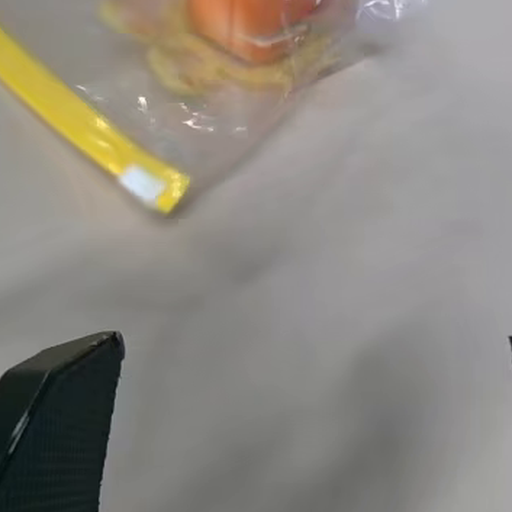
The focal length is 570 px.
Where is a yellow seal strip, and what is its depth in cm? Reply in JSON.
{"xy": [147, 176], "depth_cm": 16.7}
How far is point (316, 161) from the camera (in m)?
0.192
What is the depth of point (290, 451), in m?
0.141
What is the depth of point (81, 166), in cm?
16.3
